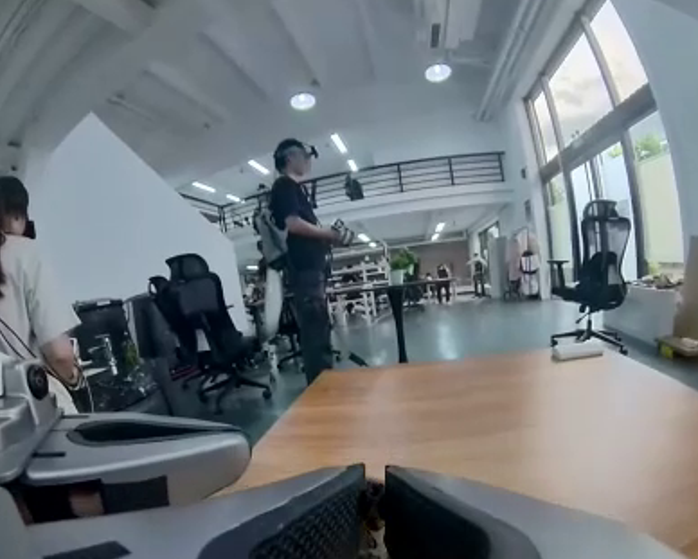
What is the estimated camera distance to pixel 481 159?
5.383 meters

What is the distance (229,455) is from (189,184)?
7.791 m

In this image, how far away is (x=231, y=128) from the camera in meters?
5.778

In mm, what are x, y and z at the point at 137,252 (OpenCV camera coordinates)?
(-2675, -444, 3103)

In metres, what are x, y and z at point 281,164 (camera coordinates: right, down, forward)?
(-0.426, -0.730, 1.705)

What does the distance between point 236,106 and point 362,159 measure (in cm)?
296.9

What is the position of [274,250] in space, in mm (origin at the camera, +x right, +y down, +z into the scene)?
(-442, -176, 1628)

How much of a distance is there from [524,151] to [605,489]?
572.2 cm

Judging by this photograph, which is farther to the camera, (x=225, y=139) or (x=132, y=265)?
(x=225, y=139)

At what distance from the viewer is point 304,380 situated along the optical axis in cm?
218.7

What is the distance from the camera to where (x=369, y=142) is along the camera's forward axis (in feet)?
19.300

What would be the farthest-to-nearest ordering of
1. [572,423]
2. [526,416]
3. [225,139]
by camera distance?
[225,139]
[526,416]
[572,423]

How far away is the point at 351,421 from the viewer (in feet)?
1.798

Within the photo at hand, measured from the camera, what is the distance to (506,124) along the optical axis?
486.7 cm

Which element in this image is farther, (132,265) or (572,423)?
(132,265)

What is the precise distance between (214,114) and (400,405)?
7047 millimetres

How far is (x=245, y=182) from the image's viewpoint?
6420 mm

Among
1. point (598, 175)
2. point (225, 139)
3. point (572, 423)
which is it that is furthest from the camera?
point (225, 139)

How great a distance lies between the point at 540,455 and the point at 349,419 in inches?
15.76

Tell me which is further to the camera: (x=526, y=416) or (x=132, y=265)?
(x=132, y=265)

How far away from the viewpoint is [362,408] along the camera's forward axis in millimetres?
605

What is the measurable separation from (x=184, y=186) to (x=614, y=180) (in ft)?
27.420

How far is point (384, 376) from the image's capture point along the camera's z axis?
806 mm
